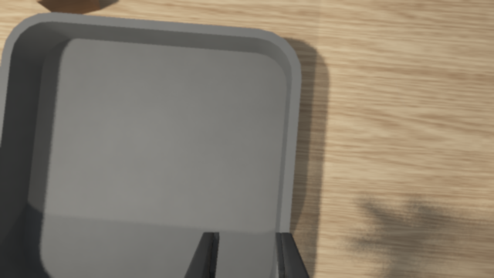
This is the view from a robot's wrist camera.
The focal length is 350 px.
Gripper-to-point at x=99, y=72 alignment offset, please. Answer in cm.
Left: 14.1 cm; up: 2.4 cm

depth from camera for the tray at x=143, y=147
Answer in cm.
32.6 cm

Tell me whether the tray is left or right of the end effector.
Left

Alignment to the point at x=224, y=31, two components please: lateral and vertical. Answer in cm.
Left: 2.0 cm; up: 6.6 cm

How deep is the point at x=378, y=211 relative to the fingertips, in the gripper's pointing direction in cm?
13.1 cm

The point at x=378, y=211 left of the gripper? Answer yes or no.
No

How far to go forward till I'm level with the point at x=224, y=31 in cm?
16.7 cm

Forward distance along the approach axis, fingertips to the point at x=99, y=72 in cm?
19.4 cm

